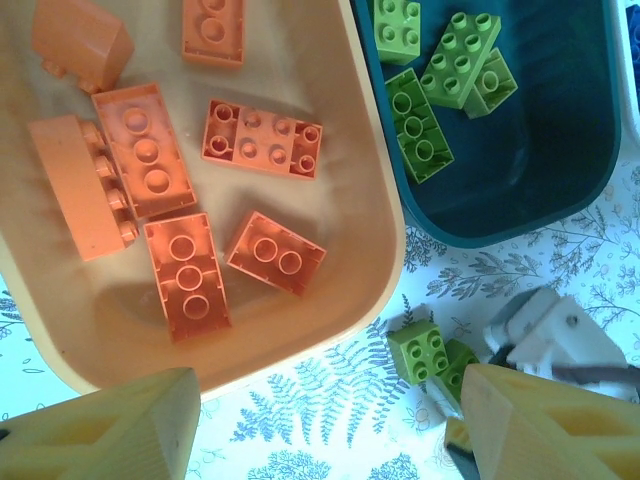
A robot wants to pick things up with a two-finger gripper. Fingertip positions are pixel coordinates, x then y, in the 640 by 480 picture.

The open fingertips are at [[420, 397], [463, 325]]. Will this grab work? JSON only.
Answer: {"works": true}

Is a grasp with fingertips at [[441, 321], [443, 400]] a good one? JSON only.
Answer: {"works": false, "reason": "finger_hits_object"}

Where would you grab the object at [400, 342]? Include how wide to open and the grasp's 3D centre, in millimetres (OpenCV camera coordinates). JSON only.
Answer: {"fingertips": [[406, 397], [448, 322]], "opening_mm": 61, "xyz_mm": [75, 85, 277]}

